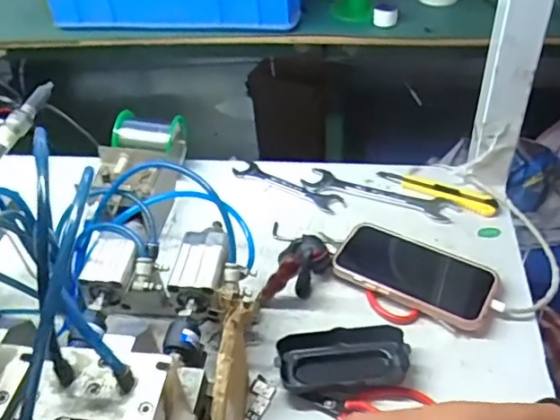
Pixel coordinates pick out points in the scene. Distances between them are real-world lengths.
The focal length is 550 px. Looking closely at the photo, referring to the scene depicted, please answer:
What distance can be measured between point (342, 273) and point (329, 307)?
36 millimetres

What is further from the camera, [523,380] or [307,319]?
[307,319]

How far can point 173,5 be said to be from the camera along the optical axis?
2.171 feet

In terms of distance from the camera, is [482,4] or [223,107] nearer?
[482,4]

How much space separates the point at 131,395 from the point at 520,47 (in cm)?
46.7

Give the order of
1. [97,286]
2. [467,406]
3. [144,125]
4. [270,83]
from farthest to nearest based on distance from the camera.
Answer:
[270,83] → [144,125] → [97,286] → [467,406]

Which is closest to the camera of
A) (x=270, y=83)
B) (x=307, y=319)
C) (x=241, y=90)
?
(x=307, y=319)

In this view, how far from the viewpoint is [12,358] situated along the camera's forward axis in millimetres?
297

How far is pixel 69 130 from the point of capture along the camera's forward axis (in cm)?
124.9

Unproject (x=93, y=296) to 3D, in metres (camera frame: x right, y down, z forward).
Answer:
(-0.154, 0.072, 0.455)

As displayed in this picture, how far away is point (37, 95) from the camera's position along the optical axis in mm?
608

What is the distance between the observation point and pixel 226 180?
69.0cm

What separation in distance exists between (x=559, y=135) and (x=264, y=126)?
3.255 ft

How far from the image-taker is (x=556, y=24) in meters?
0.63

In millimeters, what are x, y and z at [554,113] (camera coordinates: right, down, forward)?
(455, -160, 915)

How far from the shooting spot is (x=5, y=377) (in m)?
0.29

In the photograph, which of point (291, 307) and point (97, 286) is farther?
point (291, 307)

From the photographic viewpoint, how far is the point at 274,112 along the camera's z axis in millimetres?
1705

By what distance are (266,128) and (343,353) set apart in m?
1.33

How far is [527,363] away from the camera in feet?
1.57

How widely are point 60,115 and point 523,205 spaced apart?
97.5 centimetres

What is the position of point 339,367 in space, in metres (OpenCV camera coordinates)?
(0.053, 0.139, 0.486)

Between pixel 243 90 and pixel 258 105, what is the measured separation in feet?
1.18
